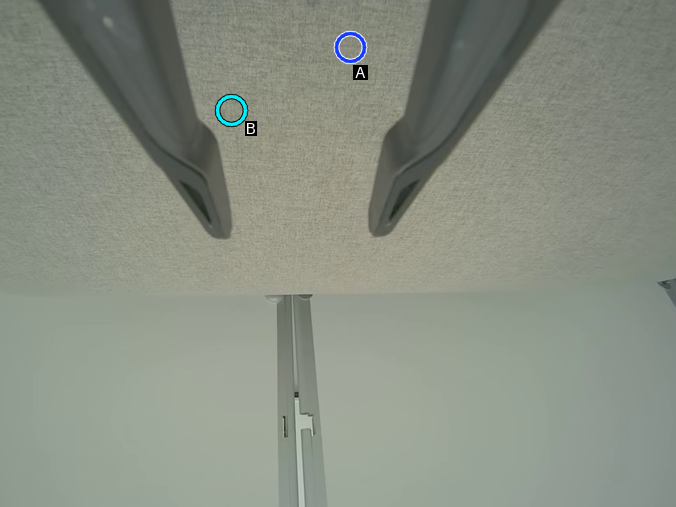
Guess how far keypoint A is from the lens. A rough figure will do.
19 centimeters
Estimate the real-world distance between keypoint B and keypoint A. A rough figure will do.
8 centimeters
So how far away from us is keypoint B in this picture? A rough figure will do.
21 centimeters
